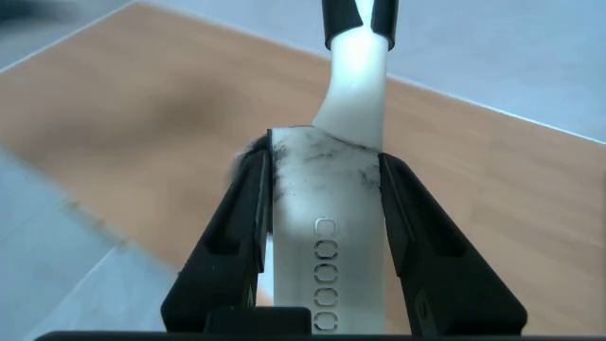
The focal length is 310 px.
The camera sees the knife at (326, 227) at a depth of 0.12 m.
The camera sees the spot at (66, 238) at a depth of 1.10 m.
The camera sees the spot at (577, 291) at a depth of 0.44 m.
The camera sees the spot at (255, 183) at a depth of 0.11 m.
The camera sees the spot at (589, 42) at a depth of 0.51 m.
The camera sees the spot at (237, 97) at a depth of 0.73 m.
